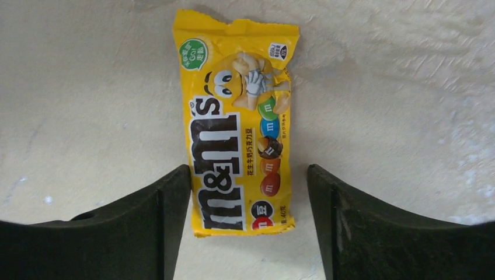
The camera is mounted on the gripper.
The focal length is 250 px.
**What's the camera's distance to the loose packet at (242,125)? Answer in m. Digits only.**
0.130

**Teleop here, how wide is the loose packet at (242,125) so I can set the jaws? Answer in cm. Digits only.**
5.5

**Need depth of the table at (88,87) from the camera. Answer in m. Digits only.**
0.152

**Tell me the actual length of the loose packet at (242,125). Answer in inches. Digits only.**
4.7

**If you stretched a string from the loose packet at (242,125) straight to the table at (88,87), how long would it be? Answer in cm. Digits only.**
10.0

